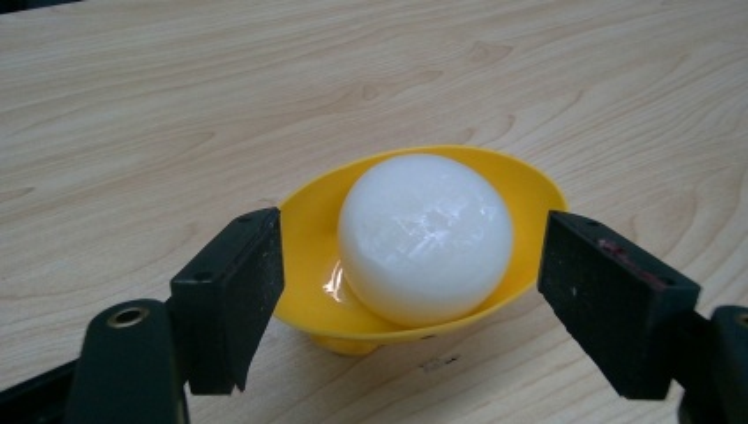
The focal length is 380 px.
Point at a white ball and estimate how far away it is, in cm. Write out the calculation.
Pixel: (426, 237)
Edges: (419, 154), (433, 325)
Size in the image = sqrt((433 - 419)^2 + (325 - 154)^2) = 172 px
Physical size: about 6.6 cm
Depth = focal length * physical size / size in the image = 380 * 6.6 / 172 = 14.6 cm
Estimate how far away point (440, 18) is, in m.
0.316
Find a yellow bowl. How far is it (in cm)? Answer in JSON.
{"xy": [318, 234], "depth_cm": 16.1}
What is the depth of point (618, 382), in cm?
7.3
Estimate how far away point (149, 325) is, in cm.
6.1
